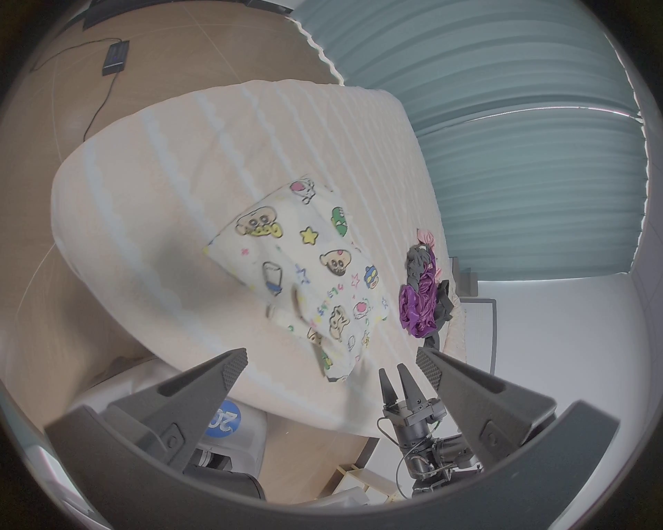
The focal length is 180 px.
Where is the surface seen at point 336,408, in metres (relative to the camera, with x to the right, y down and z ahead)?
(0.010, 0.275, 0.287)

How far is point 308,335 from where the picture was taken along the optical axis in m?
0.23

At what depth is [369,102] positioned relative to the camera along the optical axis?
49.6cm

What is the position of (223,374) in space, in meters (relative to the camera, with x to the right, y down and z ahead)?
(-0.051, 0.052, 0.069)

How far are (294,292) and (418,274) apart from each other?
0.49m

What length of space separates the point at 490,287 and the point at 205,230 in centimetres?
245.5

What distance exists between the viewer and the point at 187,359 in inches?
5.38

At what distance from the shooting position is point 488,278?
1.73 meters

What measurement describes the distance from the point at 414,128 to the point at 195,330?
1.72m

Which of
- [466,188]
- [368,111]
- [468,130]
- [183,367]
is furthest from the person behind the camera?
[466,188]

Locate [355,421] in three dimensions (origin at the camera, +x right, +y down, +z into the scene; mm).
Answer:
(57, 368, 335)

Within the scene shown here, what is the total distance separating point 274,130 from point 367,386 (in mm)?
538

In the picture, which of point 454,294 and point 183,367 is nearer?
point 183,367

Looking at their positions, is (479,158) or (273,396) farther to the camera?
(479,158)

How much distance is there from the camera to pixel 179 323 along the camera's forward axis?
135mm

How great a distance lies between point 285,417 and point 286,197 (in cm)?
31.3

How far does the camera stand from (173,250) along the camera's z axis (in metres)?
0.14

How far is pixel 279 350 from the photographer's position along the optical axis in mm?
214

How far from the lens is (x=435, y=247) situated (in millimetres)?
945

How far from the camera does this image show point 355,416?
33.5 centimetres

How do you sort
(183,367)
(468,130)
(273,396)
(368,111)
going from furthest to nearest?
(468,130) > (368,111) > (273,396) > (183,367)

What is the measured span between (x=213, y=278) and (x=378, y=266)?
13.72 inches
